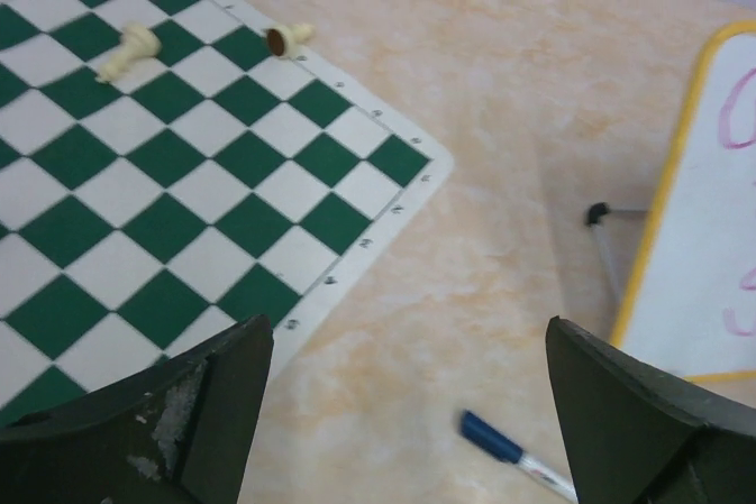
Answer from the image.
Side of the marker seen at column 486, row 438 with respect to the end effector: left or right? Right
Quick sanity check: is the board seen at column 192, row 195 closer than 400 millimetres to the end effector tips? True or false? True
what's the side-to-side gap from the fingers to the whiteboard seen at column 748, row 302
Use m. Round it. 0.22 metres to the right
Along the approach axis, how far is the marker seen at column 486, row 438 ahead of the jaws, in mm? Around 25 millimetres
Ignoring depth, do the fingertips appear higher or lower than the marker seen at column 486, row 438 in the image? Higher
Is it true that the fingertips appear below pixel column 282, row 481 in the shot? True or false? False
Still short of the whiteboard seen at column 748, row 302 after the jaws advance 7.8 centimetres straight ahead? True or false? True
